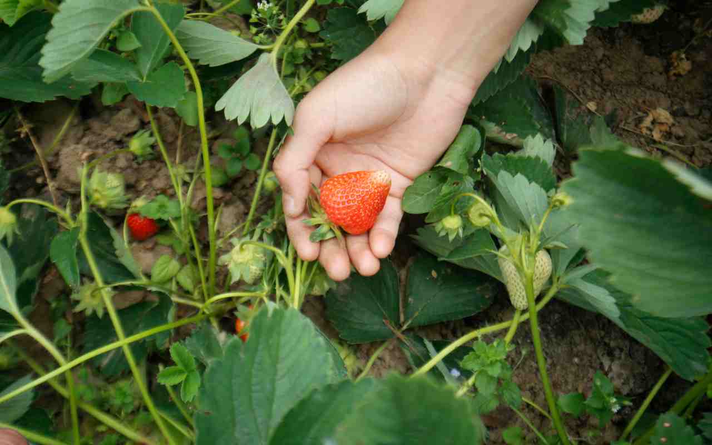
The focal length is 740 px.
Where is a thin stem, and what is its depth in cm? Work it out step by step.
Pixel: (203, 149)
Opposite edges: (152, 5), (213, 292)
Apparent size = sqrt((213 - 152)**2 + (292 - 5)**2) = 293 px
Physical size ~ 15.6 cm
Distance from the camera = focal length * physical size / apparent size = 740 * 15.6 / 293 = 39.4 cm
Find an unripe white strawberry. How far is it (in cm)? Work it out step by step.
Pixel: (517, 280)
Opposite edges: (508, 292), (548, 253)
Apparent size = sqrt((548 - 508)**2 + (292 - 253)**2) = 56 px
Physical size ~ 2.9 cm
Distance from the camera = focal length * physical size / apparent size = 740 * 2.9 / 56 = 38.3 cm
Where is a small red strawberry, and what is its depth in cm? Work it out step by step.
Pixel: (350, 203)
Opposite edges: (310, 237), (389, 176)
Apparent size = sqrt((389 - 310)**2 + (237 - 176)**2) = 100 px
Physical size ~ 5.3 cm
Distance from the camera = focal length * physical size / apparent size = 740 * 5.3 / 100 = 39.2 cm
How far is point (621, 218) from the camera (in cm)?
24.8
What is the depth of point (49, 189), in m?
0.433
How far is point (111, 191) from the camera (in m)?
0.414
